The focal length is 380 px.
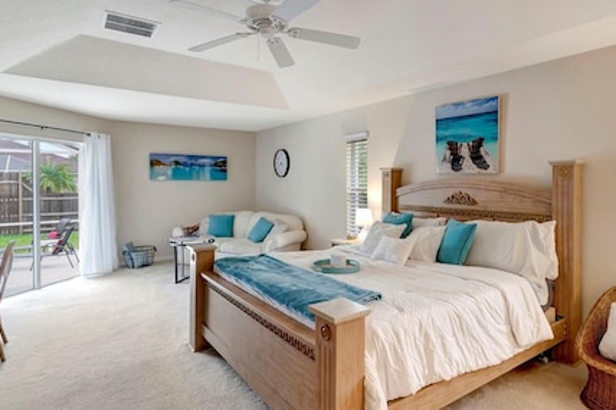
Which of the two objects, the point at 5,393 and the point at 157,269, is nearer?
the point at 5,393

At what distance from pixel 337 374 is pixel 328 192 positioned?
4149 millimetres

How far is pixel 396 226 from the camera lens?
3.77 meters

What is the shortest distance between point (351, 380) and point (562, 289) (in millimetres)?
2202

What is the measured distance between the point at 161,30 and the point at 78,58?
102 centimetres

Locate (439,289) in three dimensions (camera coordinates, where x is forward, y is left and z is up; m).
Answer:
(2.50, -0.88, -0.55)

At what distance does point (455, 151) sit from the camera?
12.7 feet

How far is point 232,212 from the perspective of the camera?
296 inches

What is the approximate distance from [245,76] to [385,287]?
3341 millimetres

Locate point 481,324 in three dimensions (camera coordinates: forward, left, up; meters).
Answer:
(2.36, -1.10, -0.74)

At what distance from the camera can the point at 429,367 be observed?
6.83 feet

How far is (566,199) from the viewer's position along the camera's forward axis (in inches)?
114

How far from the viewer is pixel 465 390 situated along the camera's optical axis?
7.59 feet

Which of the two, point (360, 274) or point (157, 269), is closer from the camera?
point (360, 274)

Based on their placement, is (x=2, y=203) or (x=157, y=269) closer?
(x=2, y=203)

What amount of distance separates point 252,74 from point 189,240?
290 centimetres

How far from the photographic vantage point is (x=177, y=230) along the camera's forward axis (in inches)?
267

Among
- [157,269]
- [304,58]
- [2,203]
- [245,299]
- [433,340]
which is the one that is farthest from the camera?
[157,269]

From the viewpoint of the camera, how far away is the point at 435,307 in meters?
2.21

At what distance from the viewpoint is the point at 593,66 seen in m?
2.79

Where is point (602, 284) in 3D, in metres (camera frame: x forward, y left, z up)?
(2.86, -2.33, -0.62)

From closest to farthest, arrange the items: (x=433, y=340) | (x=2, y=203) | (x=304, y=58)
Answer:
(x=433, y=340)
(x=304, y=58)
(x=2, y=203)

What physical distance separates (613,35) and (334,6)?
2.06m
